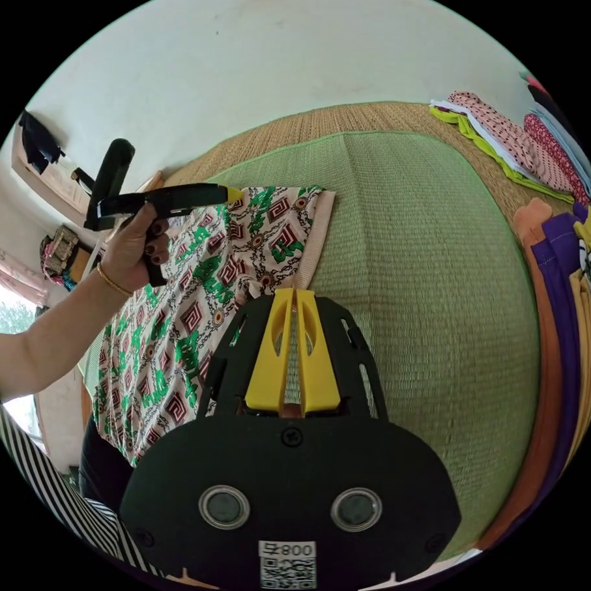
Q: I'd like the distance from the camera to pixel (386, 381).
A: Approx. 137 mm.
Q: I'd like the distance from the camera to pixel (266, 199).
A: Approx. 261 mm.
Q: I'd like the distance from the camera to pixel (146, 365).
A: Approx. 243 mm.
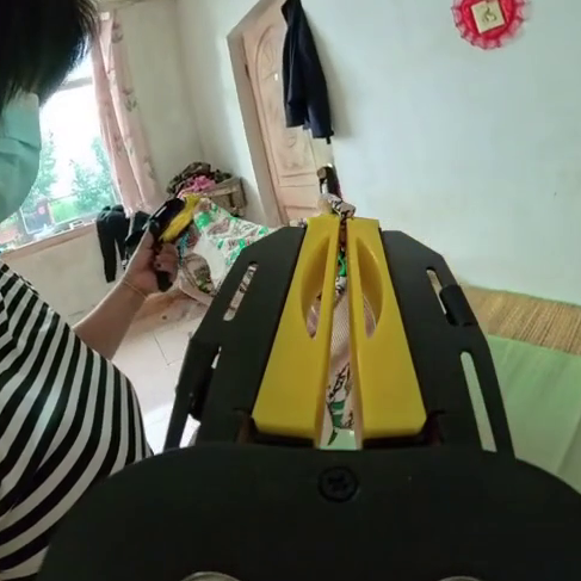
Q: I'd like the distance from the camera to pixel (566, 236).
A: Approx. 877 mm.
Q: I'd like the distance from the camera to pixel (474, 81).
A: Approx. 900 mm.
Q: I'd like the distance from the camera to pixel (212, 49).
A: Approx. 2370 mm.
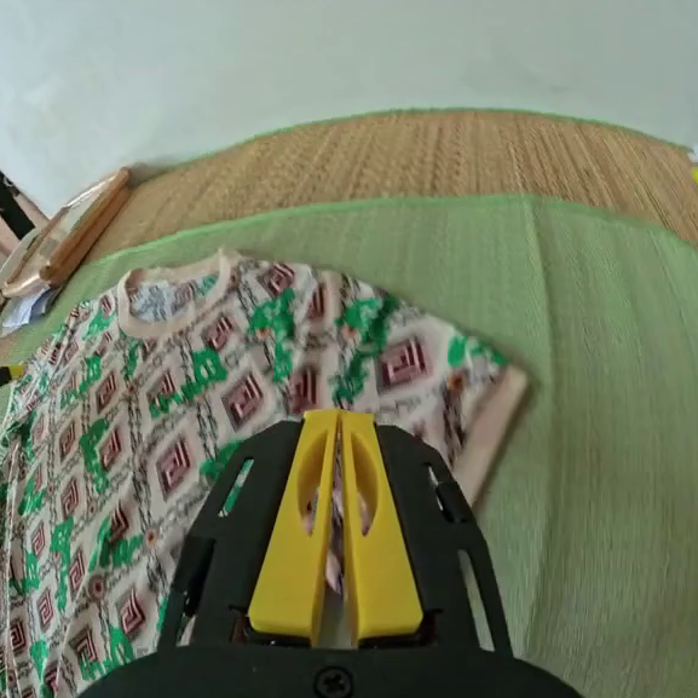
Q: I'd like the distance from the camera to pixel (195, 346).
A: Approx. 323 mm.
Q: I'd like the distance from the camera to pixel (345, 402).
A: Approx. 243 mm.
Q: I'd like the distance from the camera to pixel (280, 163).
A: Approx. 495 mm.
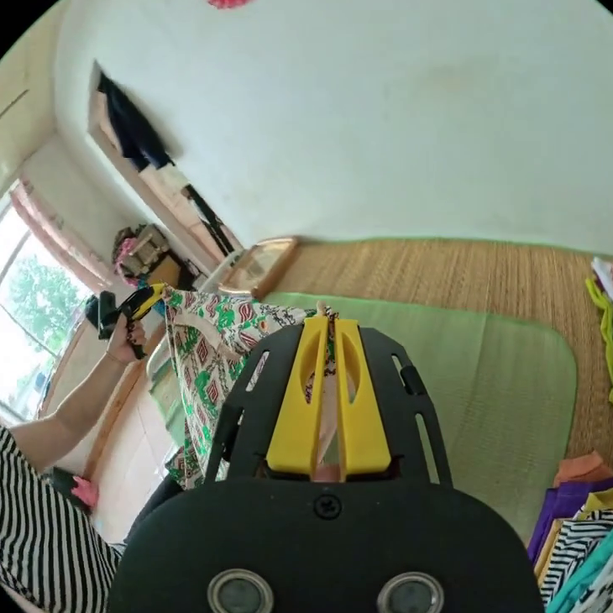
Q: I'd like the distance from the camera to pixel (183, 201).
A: Approx. 1621 mm.
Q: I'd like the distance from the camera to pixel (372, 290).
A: Approx. 683 mm.
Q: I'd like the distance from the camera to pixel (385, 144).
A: Approx. 538 mm.
